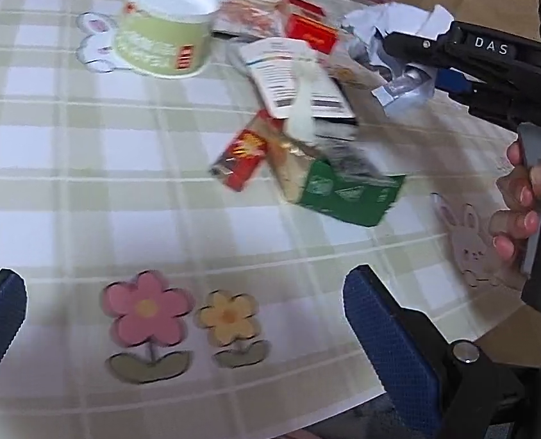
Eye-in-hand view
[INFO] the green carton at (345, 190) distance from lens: 0.24 metres
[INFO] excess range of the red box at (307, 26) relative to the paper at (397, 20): 0.14 metres
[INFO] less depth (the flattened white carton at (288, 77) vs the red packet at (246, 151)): the red packet
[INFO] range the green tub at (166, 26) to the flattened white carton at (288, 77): 0.10 metres
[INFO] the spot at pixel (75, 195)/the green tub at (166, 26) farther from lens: the green tub at (166, 26)
